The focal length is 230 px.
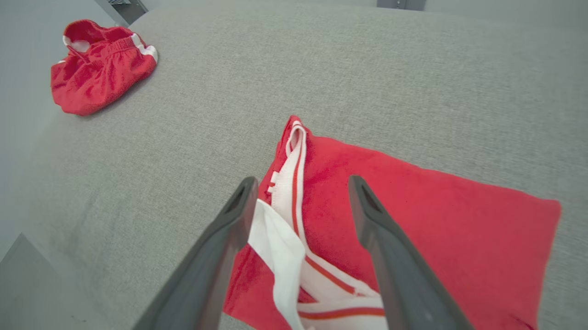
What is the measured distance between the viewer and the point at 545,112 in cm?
18.8

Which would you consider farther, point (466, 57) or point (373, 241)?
point (466, 57)

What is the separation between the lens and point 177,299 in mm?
55

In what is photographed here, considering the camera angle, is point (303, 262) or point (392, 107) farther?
point (392, 107)

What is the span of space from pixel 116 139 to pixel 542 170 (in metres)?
0.458

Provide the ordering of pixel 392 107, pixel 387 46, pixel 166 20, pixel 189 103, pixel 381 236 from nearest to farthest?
pixel 381 236
pixel 392 107
pixel 387 46
pixel 189 103
pixel 166 20

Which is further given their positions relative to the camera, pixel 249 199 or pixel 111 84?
pixel 111 84

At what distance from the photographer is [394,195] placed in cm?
16.5

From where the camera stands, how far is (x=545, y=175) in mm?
168

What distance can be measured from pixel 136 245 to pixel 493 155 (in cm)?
35.4

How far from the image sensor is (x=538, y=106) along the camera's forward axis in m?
0.191

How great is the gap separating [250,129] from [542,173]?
26.0cm

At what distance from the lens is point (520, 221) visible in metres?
0.134

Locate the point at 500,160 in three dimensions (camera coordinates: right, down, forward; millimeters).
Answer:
(170, -4, 180)

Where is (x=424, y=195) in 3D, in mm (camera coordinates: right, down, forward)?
(93, 21, 158)

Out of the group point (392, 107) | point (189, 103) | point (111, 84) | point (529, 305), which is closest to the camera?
point (529, 305)

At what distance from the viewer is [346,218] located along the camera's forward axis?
16.9 cm

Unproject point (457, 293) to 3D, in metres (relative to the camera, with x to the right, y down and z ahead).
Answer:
(0.098, 0.077, 0.131)

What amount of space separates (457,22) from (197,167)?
34.5 cm

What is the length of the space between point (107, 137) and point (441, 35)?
1.461 ft

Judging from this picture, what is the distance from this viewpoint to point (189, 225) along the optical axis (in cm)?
22.9

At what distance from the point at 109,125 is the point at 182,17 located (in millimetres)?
230

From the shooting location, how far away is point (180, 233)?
22.9cm
